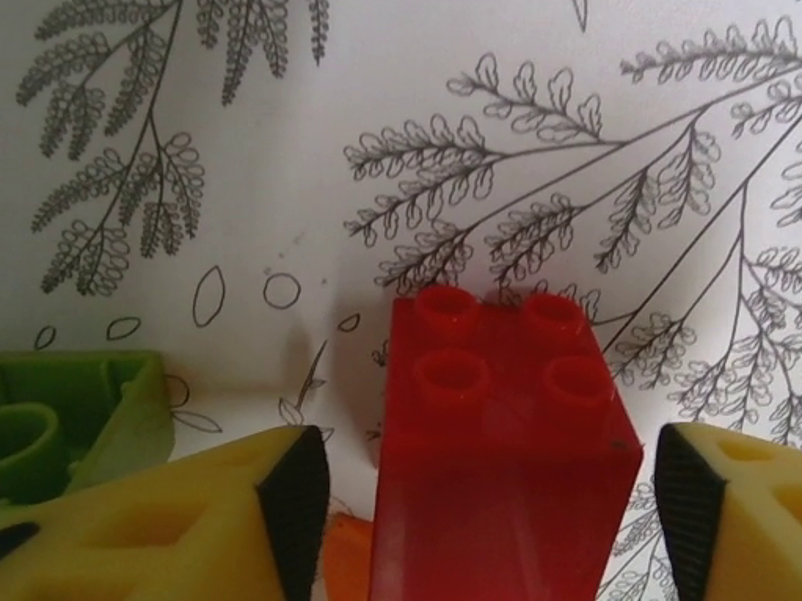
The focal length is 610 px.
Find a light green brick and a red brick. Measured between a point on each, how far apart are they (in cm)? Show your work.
Light green brick: pixel (43, 426), depth ≈ 8.4 cm
Red brick: pixel (498, 463), depth ≈ 7.1 cm
Gap across the image ≈ 6.3 cm
Depth gap = 8.4 - 7.1 = 1.3 cm
Distance = √(gap across the image² + depth gap²) = √(6.3² + 1.3²) = 6.4 cm
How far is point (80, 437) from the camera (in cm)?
9.6
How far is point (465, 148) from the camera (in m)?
0.09
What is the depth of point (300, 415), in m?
0.10
